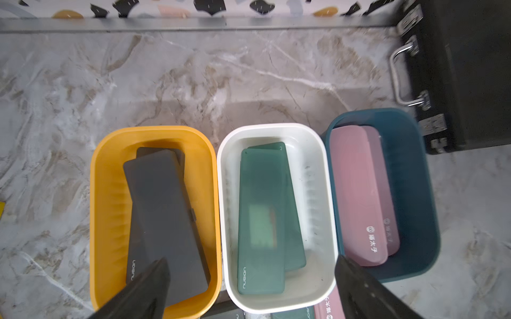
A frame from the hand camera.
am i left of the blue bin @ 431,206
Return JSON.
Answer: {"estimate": true}
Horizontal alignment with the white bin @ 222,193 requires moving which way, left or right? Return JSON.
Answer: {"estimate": "left"}
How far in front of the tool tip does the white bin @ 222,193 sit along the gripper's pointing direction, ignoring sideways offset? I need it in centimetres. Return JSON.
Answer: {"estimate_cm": 14.4}
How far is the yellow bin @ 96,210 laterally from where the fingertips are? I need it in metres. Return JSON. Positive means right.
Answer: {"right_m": -0.209}
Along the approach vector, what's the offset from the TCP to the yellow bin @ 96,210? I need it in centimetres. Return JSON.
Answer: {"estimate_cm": 12.7}
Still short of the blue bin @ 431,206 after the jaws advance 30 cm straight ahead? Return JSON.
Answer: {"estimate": false}
